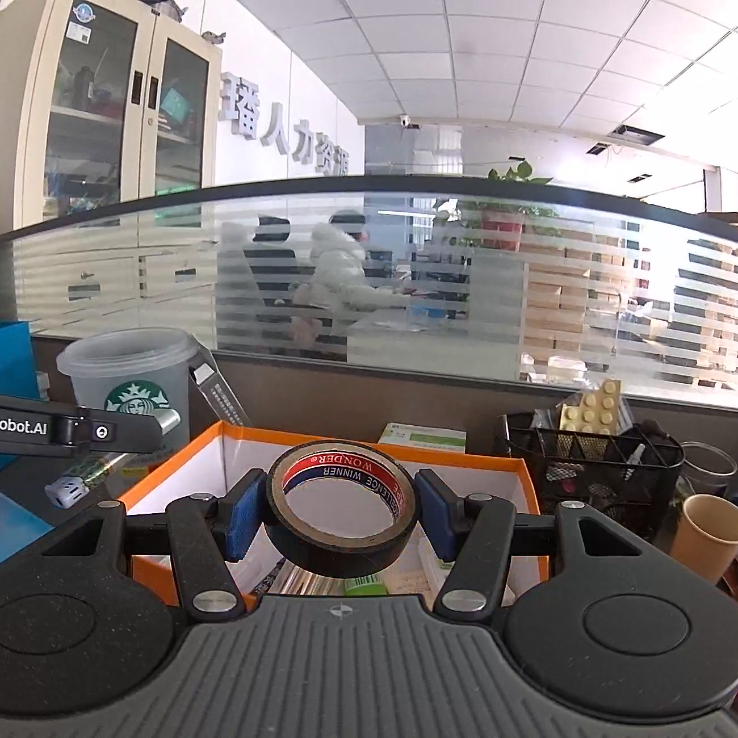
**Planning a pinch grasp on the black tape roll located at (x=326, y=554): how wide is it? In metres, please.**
0.044

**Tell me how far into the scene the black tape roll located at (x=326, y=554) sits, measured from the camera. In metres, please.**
0.108

